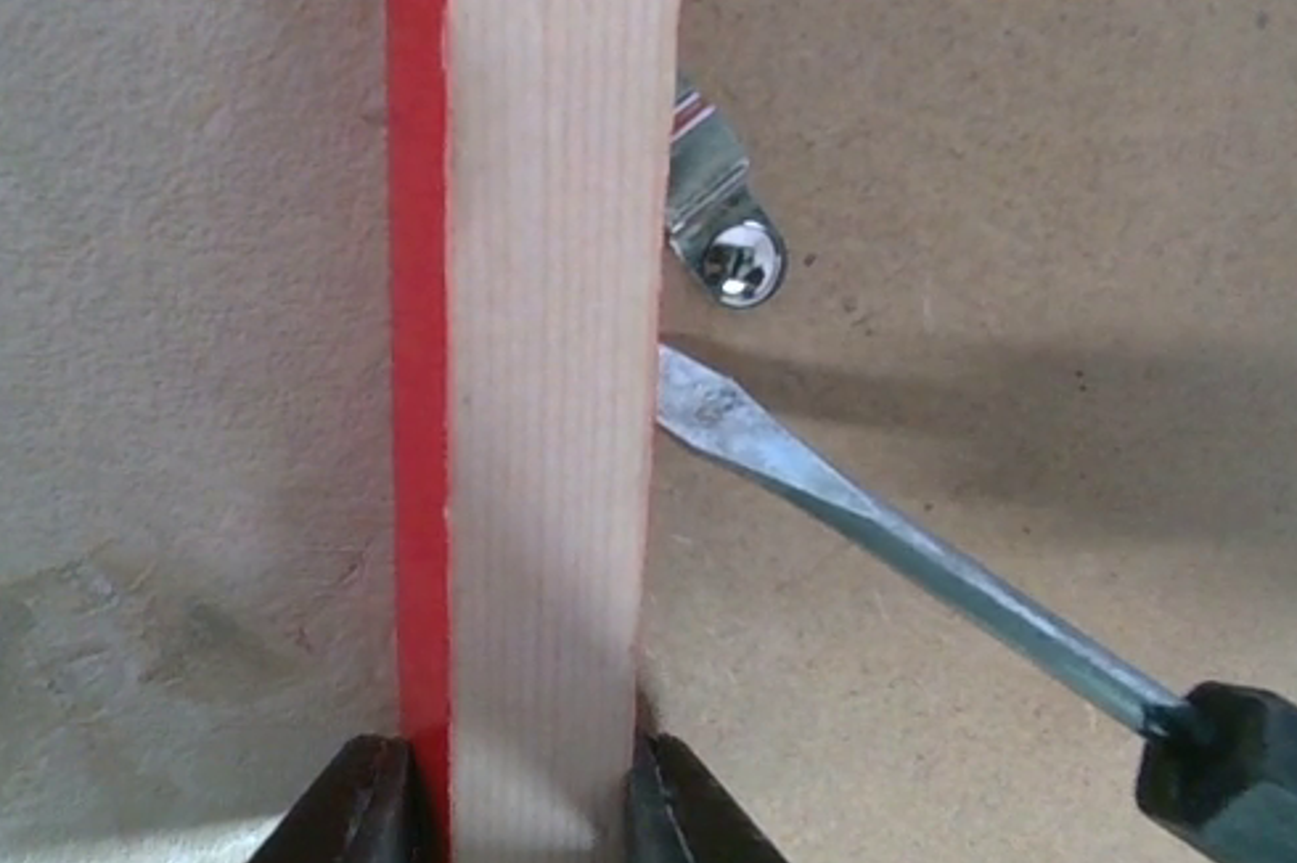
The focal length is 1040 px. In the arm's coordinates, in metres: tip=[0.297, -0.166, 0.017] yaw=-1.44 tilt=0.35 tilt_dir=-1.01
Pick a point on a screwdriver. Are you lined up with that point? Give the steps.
Screwdriver: at (1245, 771)
Spot straight below the gripper: (518, 795)
Offset right in the picture: about 0.040 m
Offset up in the picture: about 0.017 m
Picture right, in the arm's axes = (cos(yaw), sin(yaw)) = (cos(-1.44), sin(-1.44)) = (0.130, -0.991)
Picture up, in the arm's axes = (-sin(yaw), cos(yaw)) = (0.991, 0.130)
Move = offset right * picture right + offset up * picture up = 0.040 * (0.130, -0.991) + 0.017 * (0.991, 0.130) = (0.022, -0.037) m
Target = tip + move = (0.297, -0.166) + (0.022, -0.037) = (0.319, -0.203) m
Length of the move = sqrt(0.022^2 + (-0.037)^2) = 0.043 m
Lined up (within 0.02 m)? 0.043 >= 0.02, so no
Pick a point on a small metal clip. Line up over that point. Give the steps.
Small metal clip: at (721, 228)
Spot straight below the gripper: (518, 795)
Offset right in the picture: about 0.018 m
Offset up in the picture: about 0.050 m
Picture right, in the arm's axes = (cos(yaw), sin(yaw)) = (cos(-1.44), sin(-1.44)) = (0.130, -0.991)
Picture up, in the arm's axes = (-sin(yaw), cos(yaw)) = (0.991, 0.130)
Move = offset right * picture right + offset up * picture up = 0.018 * (0.130, -0.991) + 0.050 * (0.991, 0.130) = (0.052, -0.011) m
Target = tip + move = (0.297, -0.166) + (0.052, -0.011) = (0.349, -0.177) m
Length of the move = sqrt(0.052^2 + (-0.011)^2) = 0.053 m
Lined up to begin with (within 0.02 m)? 0.053 >= 0.02, so no
